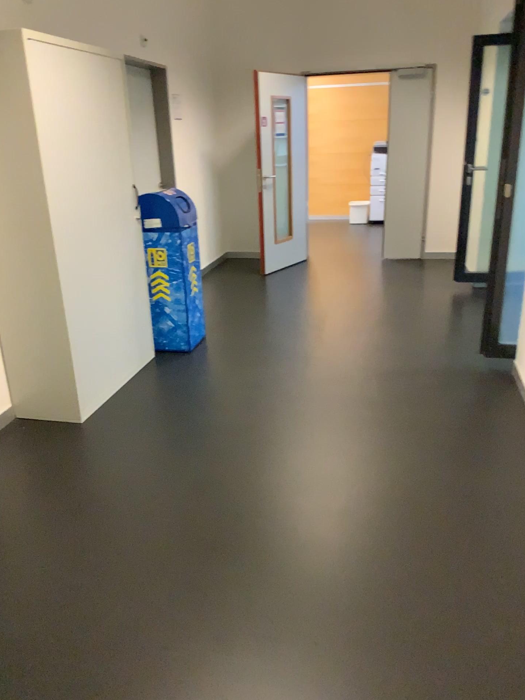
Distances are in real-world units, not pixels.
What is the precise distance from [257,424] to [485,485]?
3.76 feet

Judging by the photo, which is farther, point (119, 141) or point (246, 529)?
point (119, 141)

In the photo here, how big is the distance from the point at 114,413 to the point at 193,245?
54.4 inches

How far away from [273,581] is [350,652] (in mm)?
370

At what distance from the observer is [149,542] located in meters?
2.19

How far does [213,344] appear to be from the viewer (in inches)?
166

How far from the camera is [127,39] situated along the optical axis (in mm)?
4347

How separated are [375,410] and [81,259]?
69.0 inches

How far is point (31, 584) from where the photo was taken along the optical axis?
6.56 ft

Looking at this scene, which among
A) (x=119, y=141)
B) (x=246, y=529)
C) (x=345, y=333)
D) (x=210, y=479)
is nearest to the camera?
(x=246, y=529)

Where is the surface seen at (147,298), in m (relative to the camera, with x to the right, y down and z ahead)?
(-0.79, -0.36, 3.97)

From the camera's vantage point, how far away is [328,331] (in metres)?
4.39

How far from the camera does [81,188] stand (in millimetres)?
2967

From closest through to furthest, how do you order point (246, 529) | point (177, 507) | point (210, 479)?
point (246, 529) < point (177, 507) < point (210, 479)

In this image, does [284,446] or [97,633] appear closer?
[97,633]

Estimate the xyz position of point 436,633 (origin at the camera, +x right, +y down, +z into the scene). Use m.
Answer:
(0.52, 0.85, 1.76)

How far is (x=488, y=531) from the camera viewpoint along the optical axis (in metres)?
2.19

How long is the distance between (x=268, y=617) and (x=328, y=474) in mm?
849

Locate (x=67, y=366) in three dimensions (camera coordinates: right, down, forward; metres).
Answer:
(-1.01, 0.09, 3.02)

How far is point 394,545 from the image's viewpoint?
214 cm

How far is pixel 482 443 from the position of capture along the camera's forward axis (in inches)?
109

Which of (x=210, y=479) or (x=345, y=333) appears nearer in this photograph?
(x=210, y=479)

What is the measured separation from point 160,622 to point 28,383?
1760 millimetres
